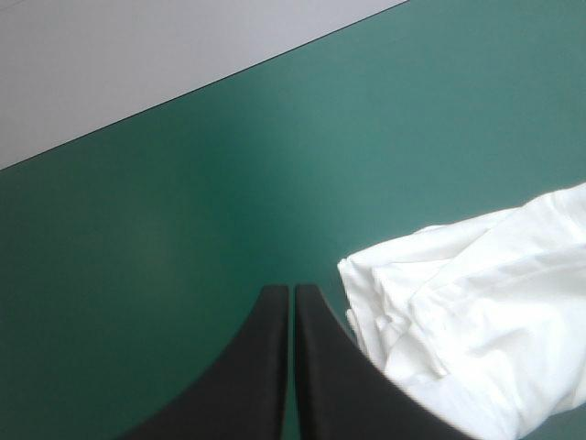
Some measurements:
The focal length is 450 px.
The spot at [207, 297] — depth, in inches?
Estimated at 18.5 in.
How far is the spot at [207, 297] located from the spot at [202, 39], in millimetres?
My estimate is 319 mm.
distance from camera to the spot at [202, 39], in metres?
Maybe 0.571 m.
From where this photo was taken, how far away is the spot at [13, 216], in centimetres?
The depth is 57.3 cm.
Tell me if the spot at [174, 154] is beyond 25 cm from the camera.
Yes
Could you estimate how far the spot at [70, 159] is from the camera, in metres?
About 0.591 m from the camera.
